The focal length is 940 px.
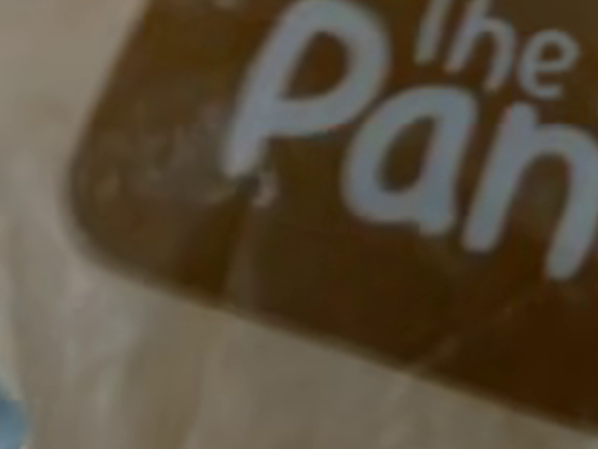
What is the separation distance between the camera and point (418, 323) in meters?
0.079

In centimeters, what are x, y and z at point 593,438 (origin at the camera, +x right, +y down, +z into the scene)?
(2.5, 1.8, 7.6)

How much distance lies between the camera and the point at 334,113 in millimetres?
80

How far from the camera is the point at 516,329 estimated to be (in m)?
0.077

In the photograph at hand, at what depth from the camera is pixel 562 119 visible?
7.6 cm

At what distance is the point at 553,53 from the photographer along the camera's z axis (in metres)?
0.076

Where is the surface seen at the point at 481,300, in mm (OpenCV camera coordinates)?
(15, 6, 77)

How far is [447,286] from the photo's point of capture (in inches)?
3.07

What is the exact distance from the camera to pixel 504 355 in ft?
0.253

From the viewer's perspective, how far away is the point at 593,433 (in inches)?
2.98

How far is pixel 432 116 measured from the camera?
0.078m
